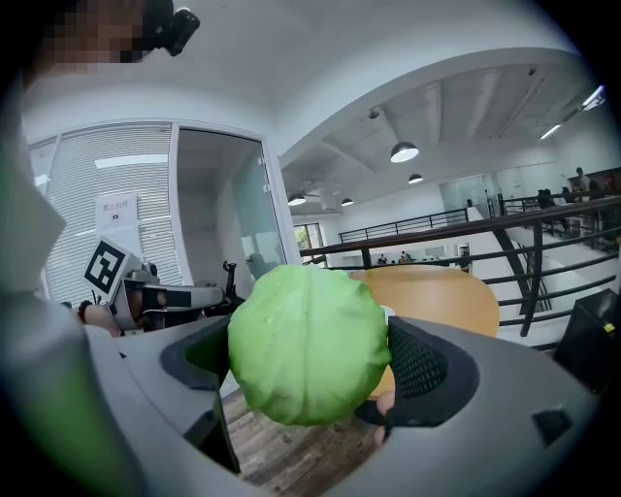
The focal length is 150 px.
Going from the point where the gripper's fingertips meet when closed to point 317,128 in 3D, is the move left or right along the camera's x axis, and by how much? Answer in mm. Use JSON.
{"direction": "right", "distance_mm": 88}

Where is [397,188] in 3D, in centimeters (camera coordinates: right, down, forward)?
(369.3, -239.0, 543.0)

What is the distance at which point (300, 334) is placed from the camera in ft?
0.200

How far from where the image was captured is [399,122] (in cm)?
296.2

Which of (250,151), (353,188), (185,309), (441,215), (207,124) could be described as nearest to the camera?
(185,309)

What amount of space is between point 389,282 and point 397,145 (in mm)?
2560

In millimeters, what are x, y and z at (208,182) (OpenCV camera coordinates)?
(-896, -560, 1085)

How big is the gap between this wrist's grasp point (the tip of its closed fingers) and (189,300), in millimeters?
146

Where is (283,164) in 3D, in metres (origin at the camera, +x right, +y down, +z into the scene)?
(-0.345, -1.076, 1.792)

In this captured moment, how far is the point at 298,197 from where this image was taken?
4.025 m

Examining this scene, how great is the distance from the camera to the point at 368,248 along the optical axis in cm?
119.6

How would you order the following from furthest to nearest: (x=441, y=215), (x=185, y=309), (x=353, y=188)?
(x=353, y=188), (x=441, y=215), (x=185, y=309)

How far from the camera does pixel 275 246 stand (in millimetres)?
1607

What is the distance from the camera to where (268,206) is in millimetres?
1575

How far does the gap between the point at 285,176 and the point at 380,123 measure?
3.204 metres

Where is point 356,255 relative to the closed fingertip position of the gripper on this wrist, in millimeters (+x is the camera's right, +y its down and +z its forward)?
(2468, 492, 7385)

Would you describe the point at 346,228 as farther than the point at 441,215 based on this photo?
Yes

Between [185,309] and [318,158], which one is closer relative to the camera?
[185,309]

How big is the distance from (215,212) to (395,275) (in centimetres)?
149.1

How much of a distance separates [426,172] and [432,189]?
0.728 meters

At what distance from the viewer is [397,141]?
3783 millimetres

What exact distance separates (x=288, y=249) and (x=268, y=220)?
41.1 cm

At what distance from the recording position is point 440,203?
452.4 cm

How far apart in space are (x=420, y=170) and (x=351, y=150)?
3069mm

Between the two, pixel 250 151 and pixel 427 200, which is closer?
pixel 250 151

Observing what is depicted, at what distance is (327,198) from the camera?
4.881 meters

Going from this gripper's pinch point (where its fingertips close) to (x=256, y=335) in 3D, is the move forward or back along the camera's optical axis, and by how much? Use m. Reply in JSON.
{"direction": "back", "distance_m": 0.046}
